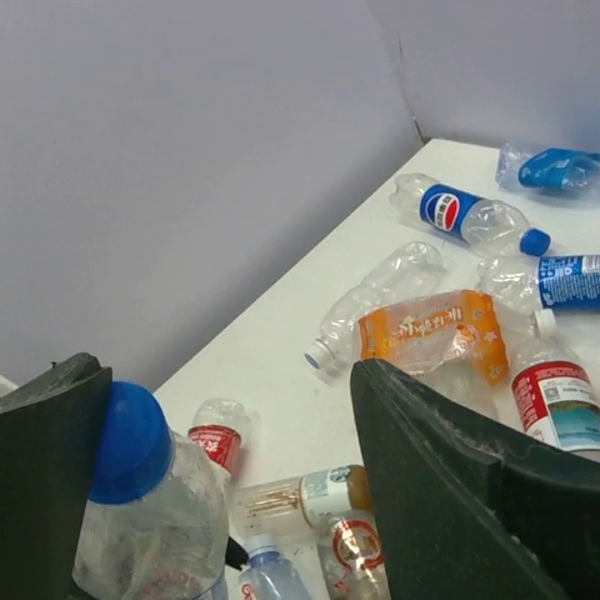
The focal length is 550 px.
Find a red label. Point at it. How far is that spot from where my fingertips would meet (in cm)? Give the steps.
Where the fingertips would meet: at (228, 366), depth ≈ 14.9 cm
Red label: at (215, 438), depth ≈ 63.2 cm
Forward = object depth - fingertip depth = 63.2 - 14.9 = 48.3 cm
Right of the fingertips ≈ -2.5 cm
Down from the fingertips ≈ 14.3 cm
Total distance = √(forward² + right² + down²) = √(48.3² + (-2.5)² + 14.3²) = 50.4 cm
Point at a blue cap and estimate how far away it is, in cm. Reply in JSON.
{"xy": [135, 455], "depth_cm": 14.3}
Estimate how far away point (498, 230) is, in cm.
64.4
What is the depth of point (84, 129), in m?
0.68
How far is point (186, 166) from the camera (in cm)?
76.6
